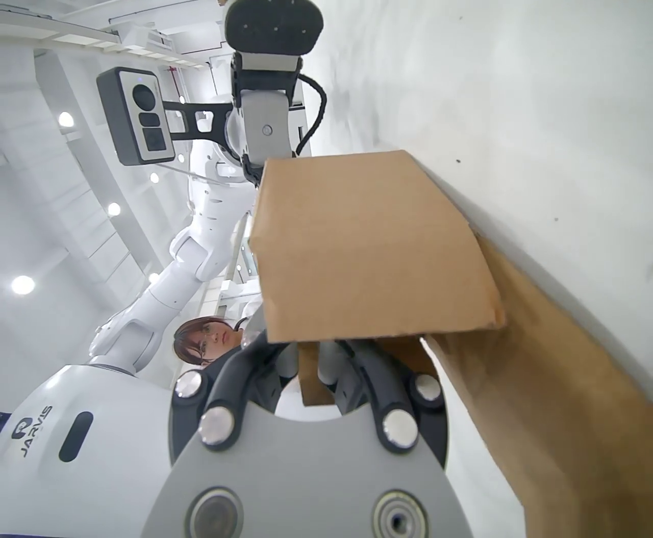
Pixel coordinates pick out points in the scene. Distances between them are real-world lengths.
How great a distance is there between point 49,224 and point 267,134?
543.2cm

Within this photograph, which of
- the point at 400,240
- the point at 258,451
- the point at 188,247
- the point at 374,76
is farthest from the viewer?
the point at 188,247

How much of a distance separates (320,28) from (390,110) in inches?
2.59

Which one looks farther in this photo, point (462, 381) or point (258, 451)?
point (462, 381)

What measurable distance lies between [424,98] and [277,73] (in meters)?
0.114

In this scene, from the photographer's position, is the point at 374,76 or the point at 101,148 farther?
the point at 101,148

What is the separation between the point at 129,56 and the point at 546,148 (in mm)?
7943

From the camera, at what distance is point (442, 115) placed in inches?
3.74

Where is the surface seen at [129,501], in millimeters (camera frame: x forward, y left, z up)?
(294, 251, -326)

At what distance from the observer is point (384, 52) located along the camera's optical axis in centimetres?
13.3

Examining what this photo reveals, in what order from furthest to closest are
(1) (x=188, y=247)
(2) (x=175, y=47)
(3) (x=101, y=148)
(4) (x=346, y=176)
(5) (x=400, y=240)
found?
(2) (x=175, y=47) > (3) (x=101, y=148) > (1) (x=188, y=247) > (4) (x=346, y=176) > (5) (x=400, y=240)

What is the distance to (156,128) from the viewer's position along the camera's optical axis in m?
0.182

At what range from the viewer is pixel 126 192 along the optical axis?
15.180 feet

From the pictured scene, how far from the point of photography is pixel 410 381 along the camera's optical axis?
71mm

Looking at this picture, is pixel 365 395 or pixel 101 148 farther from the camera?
pixel 101 148

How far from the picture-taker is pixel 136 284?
4749mm

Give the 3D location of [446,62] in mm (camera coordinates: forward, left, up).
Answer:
(85, -49, 75)

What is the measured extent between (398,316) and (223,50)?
25.888ft

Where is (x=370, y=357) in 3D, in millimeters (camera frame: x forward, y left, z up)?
(74, -17, -30)

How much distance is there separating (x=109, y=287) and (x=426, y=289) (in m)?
5.563

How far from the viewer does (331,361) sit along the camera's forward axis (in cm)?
8.7

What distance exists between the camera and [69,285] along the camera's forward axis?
3745 mm

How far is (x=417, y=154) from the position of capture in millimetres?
123
